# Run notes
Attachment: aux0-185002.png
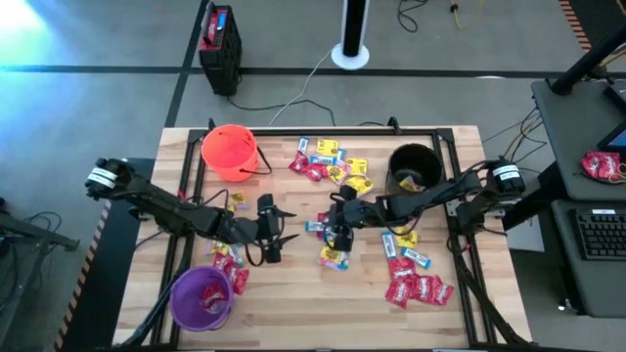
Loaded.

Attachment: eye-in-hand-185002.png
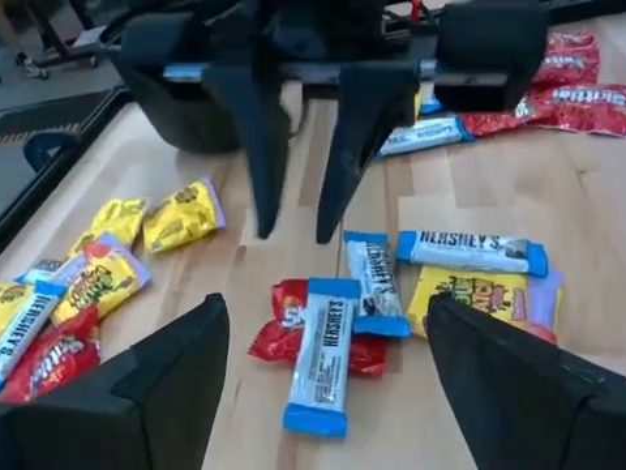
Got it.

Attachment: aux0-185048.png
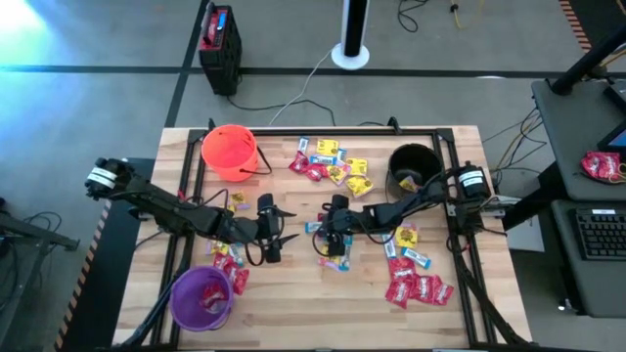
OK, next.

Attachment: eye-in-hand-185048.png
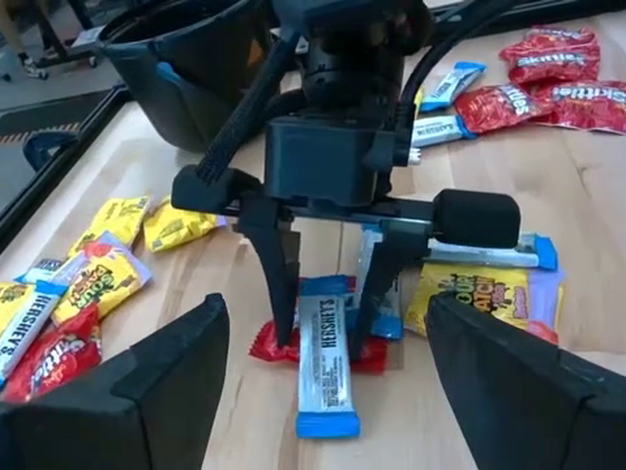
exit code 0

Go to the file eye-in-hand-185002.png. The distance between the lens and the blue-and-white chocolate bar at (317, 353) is 24.2 cm.
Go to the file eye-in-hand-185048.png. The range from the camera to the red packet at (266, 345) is 26.2 cm.
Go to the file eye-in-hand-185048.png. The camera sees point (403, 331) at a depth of 26.0 cm.
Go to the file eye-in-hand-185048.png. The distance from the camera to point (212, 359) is 8.8 cm.
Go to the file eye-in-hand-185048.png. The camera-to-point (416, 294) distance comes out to 27.1 cm.
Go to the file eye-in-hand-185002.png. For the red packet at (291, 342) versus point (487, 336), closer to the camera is point (487, 336).
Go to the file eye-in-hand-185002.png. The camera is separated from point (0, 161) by 268.1 cm.
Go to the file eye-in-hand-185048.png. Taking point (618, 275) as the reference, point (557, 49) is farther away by 18.1 cm.
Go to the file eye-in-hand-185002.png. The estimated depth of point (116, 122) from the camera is 59.2 cm.
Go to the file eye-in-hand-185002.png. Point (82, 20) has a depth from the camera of 403.8 cm.
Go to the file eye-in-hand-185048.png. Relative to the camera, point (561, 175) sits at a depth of 32.7 cm.
